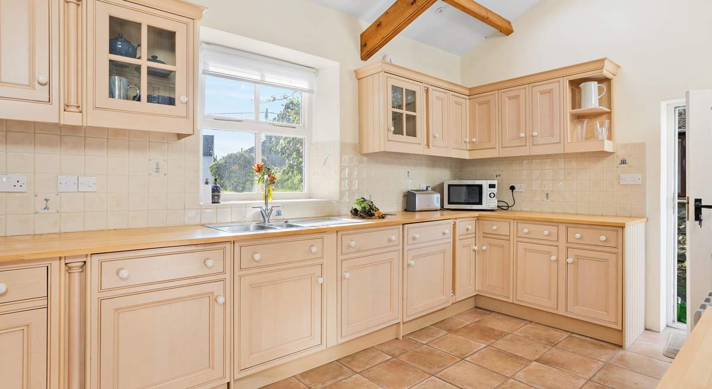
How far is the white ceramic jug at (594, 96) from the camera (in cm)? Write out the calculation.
Edge pixels: (592, 81), (592, 108)
Real size ≈ 22.8 cm
Apparent size = 108 - 81 = 27 px
Focal length ≈ 380 px
Depth = focal length * real size / apparent size = 380 * 22.8 / 27 = 320.9 cm
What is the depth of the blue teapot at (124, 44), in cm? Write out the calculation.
Edge pixels: (109, 40), (140, 46)
Real size ≈ 16.4 cm
Apparent size = sqrt((140 - 109)^2 + (46 - 40)^2) = 32 px
Depth = focal length * real size / apparent size = 380 * 16.4 / 32 = 194.7 cm
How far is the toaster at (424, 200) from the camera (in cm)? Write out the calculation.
Edge pixels: (404, 200), (440, 200)
Real size ≈ 36.0 cm
Apparent size = 440 - 404 = 36 px
Depth = focal length * real size / apparent size = 380 * 36.0 / 36 = 380.0 cm
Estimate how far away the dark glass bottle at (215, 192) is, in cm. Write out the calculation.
Edge pixels: (215, 177), (215, 203)
Real size ≈ 18.1 cm
Apparent size = 203 - 177 = 26 px
Depth = focal length * real size / apparent size = 380 * 18.1 / 26 = 264.5 cm
